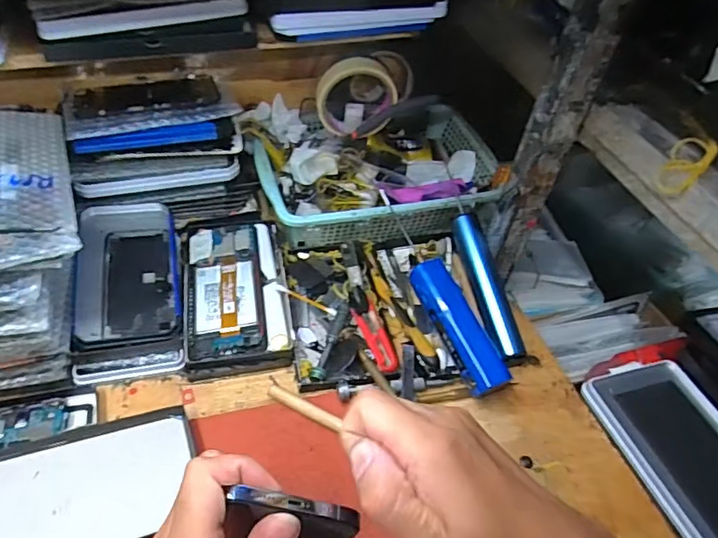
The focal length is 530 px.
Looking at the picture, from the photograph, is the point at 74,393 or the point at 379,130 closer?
the point at 74,393

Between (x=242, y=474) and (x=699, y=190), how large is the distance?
1.113 ft

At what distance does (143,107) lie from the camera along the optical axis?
1.669ft

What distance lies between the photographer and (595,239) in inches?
33.38

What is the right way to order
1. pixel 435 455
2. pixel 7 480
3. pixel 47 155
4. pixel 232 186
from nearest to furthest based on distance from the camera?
pixel 435 455
pixel 7 480
pixel 47 155
pixel 232 186

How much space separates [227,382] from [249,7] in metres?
0.346

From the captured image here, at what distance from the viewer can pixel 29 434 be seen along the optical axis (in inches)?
16.66

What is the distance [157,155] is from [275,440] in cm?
32.0

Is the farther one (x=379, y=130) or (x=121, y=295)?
(x=379, y=130)

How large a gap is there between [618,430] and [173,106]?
1.732 feet

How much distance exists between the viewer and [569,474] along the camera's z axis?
0.466m

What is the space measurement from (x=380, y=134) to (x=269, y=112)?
136 mm

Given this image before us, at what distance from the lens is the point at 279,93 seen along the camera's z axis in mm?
625

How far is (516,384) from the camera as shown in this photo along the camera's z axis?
51.9cm

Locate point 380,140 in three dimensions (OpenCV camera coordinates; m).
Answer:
(0.025, -0.156, 0.648)

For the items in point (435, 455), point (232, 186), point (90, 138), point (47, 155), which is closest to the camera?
point (435, 455)

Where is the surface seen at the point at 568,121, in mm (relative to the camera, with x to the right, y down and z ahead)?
(167, -119, 442)

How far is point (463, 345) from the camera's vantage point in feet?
1.601

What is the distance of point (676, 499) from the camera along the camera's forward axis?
471mm

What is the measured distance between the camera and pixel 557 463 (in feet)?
1.534

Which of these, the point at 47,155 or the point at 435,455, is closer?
the point at 435,455

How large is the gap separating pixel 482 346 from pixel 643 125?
0.217 m

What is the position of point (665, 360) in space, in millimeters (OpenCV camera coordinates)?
(307, 92, 564)
